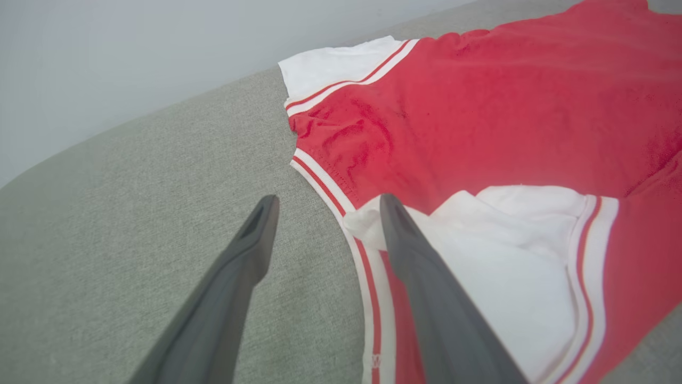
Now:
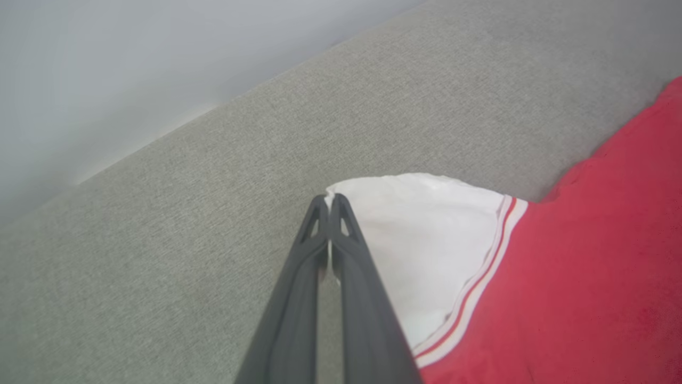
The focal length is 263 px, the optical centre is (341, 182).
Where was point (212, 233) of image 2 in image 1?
[254, 108]
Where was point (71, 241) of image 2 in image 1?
[164, 115]
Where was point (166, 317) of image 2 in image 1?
[206, 148]
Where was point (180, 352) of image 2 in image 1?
[207, 167]
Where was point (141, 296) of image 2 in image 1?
[195, 138]
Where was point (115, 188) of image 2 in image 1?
[201, 92]
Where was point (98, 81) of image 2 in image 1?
[211, 55]
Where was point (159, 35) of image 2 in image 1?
[256, 27]
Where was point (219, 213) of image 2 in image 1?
[263, 98]
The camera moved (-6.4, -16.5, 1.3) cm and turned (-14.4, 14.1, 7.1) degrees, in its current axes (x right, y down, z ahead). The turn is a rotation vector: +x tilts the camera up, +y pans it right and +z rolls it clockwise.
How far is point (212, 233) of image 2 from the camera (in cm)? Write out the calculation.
Same point in image 1: (254, 108)
Lens distortion: small
Corrected for the turn = (254, 108) rotated by (14.4, -14.1, -7.1) degrees = (142, 32)
Shift in y = 32 − 233 = -201 px
Pixels from centre = 32 − 182 = -150 px
Depth = (focal length × move down − pixels from centre × move ahead) / shift = (263 × (-16.5) − (-150) × 1.3) / (-201) = (-4339.5 − (-195)) / (-201) = -4144.5 / (-201) = 20.6 cm
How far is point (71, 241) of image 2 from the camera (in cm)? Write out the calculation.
Same point in image 1: (164, 115)
Lens distortion: too large to triangulate
Estimated depth ≈ 20.8 cm
